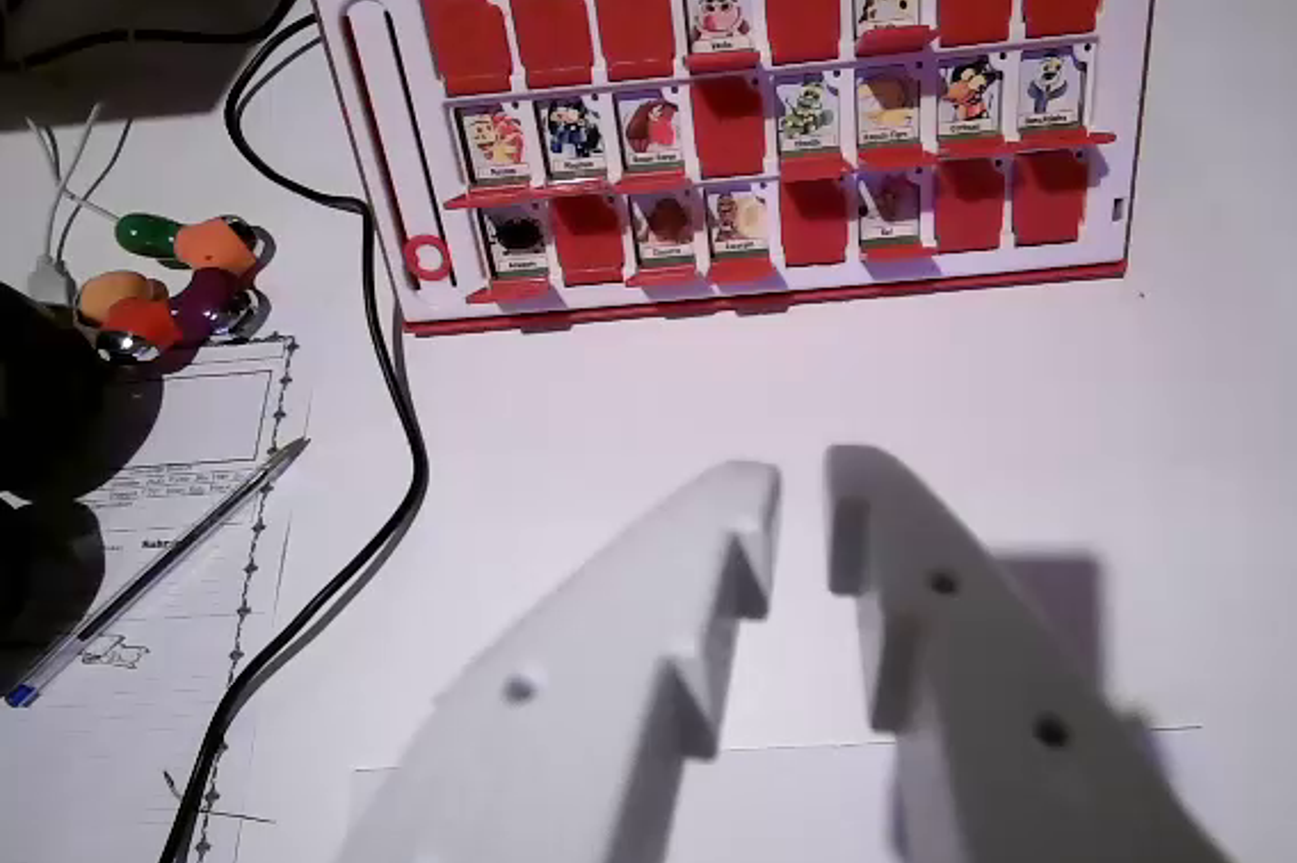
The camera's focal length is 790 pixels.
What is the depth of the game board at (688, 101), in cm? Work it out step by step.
Physical size: about 30.6 cm
Endpoints: (341, 101), (1140, 101)
Size in pixels = 1140 - 341 = 799 px
Distance = focal length * physical size / size in pixels = 790 * 30.6 / 799 = 30.3 cm
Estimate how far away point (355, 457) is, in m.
0.331
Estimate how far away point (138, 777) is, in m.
0.287
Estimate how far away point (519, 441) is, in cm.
32.8
